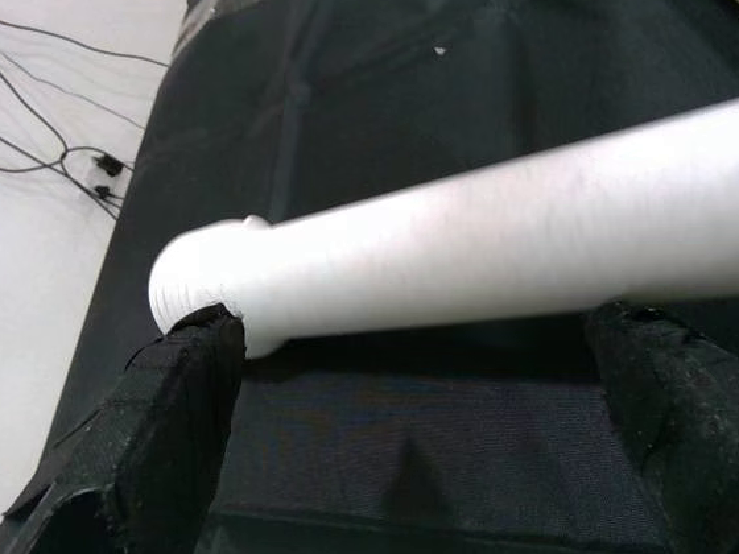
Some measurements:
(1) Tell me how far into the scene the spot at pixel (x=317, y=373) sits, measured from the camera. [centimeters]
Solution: About 18.6 cm.
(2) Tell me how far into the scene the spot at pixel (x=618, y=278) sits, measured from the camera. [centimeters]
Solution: About 10.0 cm.
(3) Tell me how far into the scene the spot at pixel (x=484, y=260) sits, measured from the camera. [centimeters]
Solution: About 11.6 cm.
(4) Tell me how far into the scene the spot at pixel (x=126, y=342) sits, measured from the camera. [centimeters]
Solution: About 26.3 cm.
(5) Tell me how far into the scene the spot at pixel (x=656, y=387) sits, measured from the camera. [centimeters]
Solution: About 7.8 cm.
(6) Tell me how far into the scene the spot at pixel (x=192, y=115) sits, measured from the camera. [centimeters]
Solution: About 32.3 cm.
